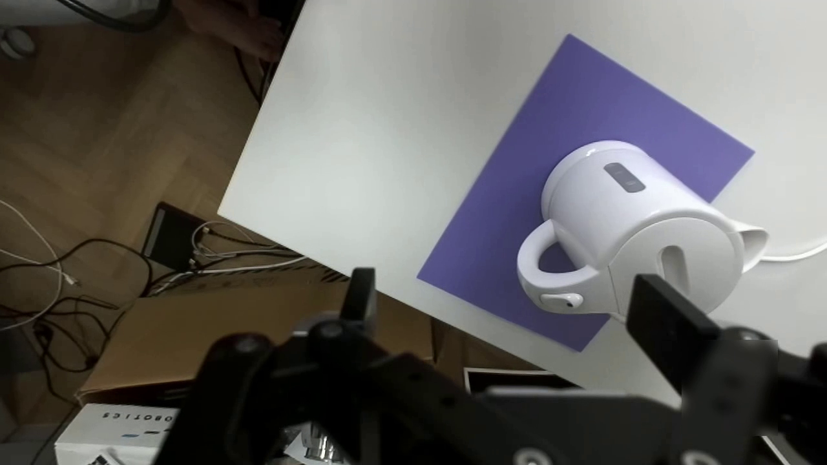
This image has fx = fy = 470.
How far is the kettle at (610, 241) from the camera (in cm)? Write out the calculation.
Physical size ≈ 20.7 cm
Edges: (541, 197), (714, 309)
Apparent size = √((714 - 541)² + (309 - 197)²) = 206 px
Depth = focal length × physical size / apparent size = 470 × 20.7 / 206 = 47.2 cm
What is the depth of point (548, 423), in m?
0.088
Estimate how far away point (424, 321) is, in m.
1.055
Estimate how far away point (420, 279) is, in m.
0.609
